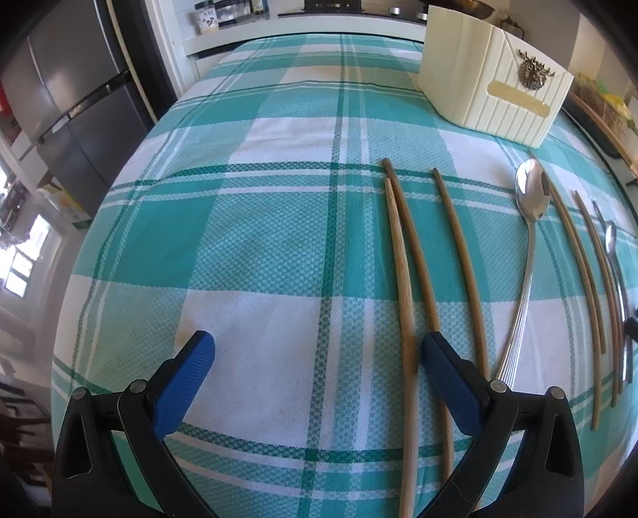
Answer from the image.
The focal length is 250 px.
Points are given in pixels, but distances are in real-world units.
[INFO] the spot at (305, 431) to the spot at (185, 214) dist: 15 centimeters
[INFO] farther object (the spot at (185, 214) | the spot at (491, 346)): the spot at (185, 214)
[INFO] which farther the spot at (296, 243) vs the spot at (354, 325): the spot at (296, 243)
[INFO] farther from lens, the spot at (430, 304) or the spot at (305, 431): the spot at (430, 304)
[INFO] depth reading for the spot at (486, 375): 10 centimeters
